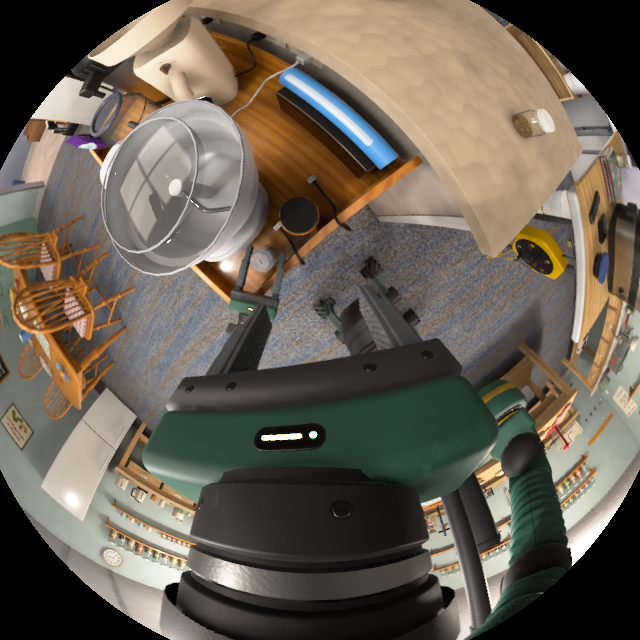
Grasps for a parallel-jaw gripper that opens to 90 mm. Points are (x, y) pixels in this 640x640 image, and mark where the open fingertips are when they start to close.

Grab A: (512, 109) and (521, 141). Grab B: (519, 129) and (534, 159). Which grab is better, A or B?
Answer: A

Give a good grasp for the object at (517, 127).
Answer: [[511, 111], [527, 141]]

